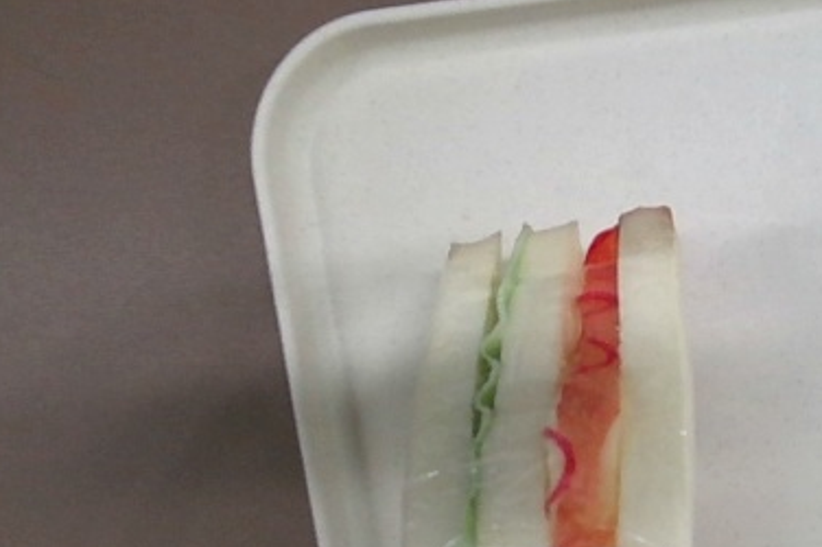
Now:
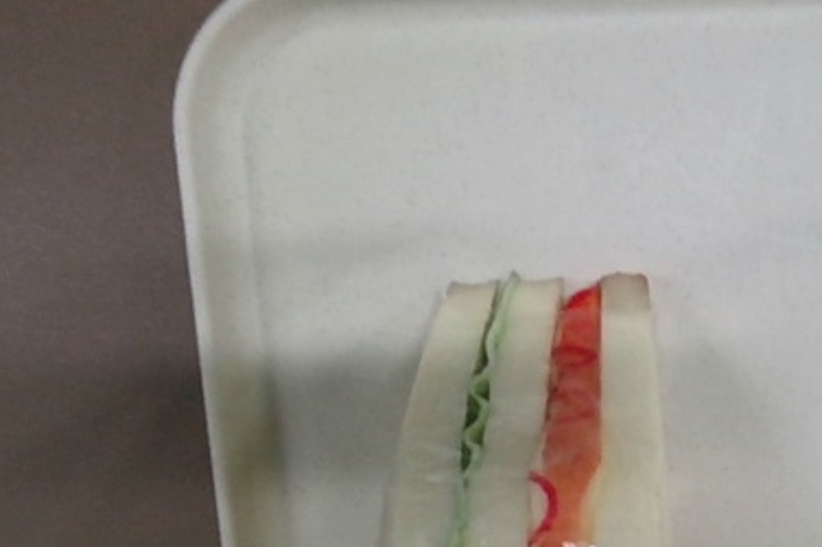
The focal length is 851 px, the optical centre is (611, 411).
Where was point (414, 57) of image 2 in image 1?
[460, 87]
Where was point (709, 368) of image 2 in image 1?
[748, 350]
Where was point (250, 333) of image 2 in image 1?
[328, 347]
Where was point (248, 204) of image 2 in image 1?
[319, 231]
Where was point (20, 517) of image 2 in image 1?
[135, 527]
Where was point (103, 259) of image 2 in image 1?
[194, 290]
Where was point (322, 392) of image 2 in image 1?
[396, 397]
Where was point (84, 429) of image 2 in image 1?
[186, 445]
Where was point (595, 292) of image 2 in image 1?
moved
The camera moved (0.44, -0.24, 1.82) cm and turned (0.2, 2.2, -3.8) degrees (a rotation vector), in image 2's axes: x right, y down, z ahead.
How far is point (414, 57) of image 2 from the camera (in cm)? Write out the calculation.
In image 1: (460, 87)
Lens distortion: small
Corrected for the turn = (460, 87) rotated by (-0.2, -2.2, 3.8) degrees = (448, 78)
Shift in x = 448 − 414 = 34 px
Pixels from centre = 448 − 611 = -163 px
Depth = (focal length × move right − pixels from centre × move ahead) ÷ shift = (851 × 0.44 − (-163) × 1.82) ÷ 34 = (374.44 − (-296.66)) ÷ 34 = 671.1 ÷ 34 = 19.7 cm
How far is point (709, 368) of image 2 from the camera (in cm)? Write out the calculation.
In image 1: (748, 350)
Lens distortion: small
Corrected for the turn = (748, 350) rotated by (-0.2, -2.2, 3.8) degrees = (718, 361)
Shift in x = 718 − 709 = 9 px, too small to triangulate
Depth ≈ 20.3 cm
